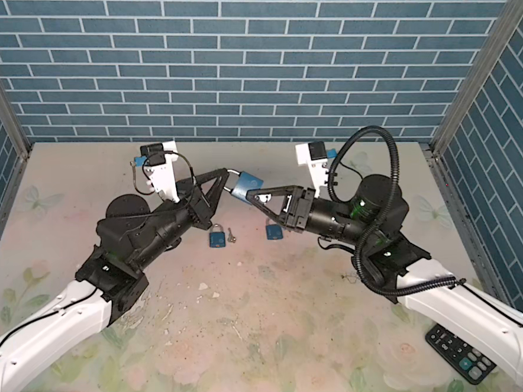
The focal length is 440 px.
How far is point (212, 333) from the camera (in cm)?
89.6
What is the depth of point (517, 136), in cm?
95.9
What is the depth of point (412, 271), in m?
0.581
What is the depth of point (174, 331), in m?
0.898
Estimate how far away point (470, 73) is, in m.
1.083
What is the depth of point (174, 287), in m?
0.962
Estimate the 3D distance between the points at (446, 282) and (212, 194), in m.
0.352
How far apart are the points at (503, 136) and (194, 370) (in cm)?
85.9
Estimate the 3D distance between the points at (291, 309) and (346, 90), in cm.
57.4
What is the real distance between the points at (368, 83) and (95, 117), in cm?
72.6
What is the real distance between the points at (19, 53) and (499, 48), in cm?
113.3
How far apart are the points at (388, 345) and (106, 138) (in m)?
0.890
